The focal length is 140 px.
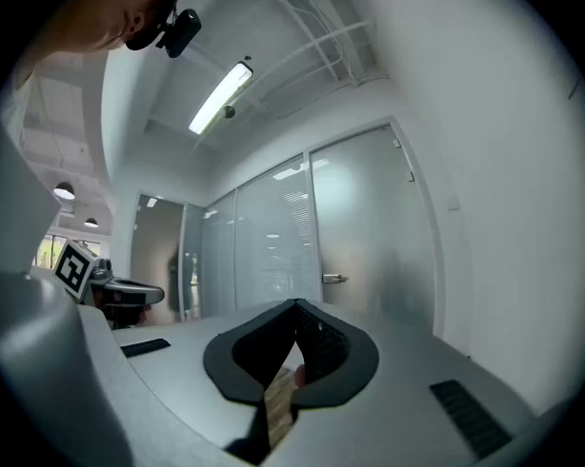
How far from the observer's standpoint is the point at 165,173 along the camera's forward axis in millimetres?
1924

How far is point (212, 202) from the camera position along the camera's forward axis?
2.369 m

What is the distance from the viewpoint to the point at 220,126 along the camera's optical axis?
2.146m

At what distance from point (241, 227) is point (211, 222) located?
0.936 m

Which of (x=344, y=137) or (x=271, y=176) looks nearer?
(x=344, y=137)

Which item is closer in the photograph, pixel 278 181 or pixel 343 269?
pixel 343 269

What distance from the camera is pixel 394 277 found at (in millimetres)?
854

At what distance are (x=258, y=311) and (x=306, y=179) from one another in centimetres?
150.6

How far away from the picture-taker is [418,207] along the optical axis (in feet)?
2.637

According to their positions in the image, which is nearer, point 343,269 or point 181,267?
point 343,269

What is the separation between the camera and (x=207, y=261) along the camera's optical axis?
7.453 ft

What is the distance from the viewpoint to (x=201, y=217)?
245.0cm

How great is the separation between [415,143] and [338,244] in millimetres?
1044

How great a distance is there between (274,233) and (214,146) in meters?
2.622

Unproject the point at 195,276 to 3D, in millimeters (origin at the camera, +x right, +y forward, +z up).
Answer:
(-1705, 2219, -768)

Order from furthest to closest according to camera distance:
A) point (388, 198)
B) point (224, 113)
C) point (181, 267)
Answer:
point (181, 267), point (224, 113), point (388, 198)

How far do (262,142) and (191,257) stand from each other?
222.7 cm

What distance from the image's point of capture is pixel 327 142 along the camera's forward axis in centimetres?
124.7

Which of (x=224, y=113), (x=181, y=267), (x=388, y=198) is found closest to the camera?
(x=388, y=198)

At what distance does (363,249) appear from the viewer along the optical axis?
101.0 cm

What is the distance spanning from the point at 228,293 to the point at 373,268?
1817 mm

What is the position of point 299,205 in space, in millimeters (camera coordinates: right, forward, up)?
(69, 1369, 267)

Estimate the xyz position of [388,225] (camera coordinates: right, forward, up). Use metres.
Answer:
(0.689, 0.924, 0.051)
